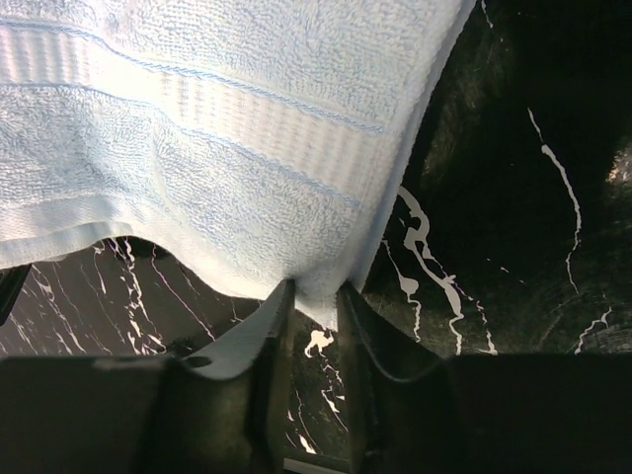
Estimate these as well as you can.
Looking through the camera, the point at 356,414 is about 10 cm away.
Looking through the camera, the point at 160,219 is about 18 cm away.
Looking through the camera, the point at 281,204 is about 14 cm away.
